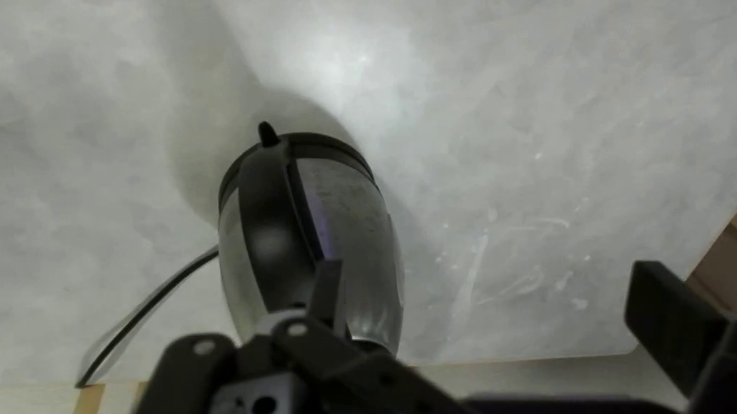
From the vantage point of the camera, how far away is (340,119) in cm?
49.8

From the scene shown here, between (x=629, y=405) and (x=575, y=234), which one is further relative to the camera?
(x=575, y=234)

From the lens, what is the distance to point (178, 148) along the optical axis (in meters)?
0.485

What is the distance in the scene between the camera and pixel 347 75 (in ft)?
1.552

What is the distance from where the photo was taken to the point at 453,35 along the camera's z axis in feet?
1.536

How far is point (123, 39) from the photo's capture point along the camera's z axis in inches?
16.63

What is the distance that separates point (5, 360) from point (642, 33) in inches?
29.75

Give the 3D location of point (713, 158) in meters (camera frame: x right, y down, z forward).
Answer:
(0.421, -0.059, 0.624)

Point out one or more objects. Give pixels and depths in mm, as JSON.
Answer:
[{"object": "kettle", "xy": [356, 217], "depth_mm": 410}]

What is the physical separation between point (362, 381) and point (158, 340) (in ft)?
1.975

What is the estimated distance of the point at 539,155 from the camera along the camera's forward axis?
0.567 m

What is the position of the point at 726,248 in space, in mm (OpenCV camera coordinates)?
(749, 87, 1061)

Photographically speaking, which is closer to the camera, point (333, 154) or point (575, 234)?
point (333, 154)

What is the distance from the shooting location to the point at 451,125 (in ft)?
1.718

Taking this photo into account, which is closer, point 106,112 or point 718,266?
point 106,112

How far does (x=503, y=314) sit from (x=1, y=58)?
0.623 meters

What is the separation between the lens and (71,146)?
466 millimetres

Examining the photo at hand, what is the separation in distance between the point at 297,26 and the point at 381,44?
74 mm
